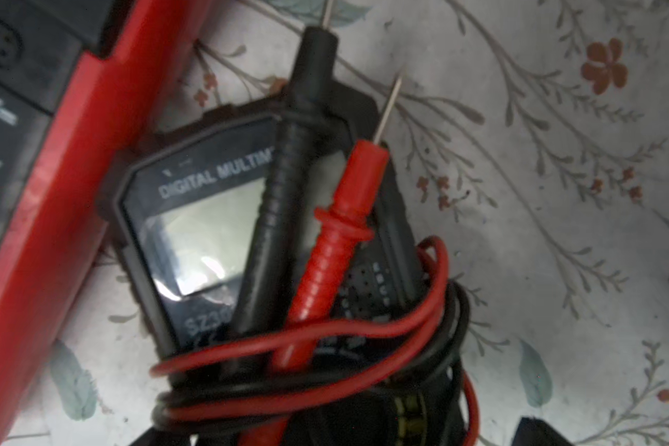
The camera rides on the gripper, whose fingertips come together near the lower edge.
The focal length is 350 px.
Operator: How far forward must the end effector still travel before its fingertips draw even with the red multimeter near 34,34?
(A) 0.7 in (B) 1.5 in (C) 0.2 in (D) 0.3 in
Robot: (A) 0.7 in
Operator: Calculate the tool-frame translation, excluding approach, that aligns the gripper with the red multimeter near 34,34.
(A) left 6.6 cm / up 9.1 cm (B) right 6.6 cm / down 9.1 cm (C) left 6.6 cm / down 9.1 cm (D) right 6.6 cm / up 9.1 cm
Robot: (A) left 6.6 cm / up 9.1 cm
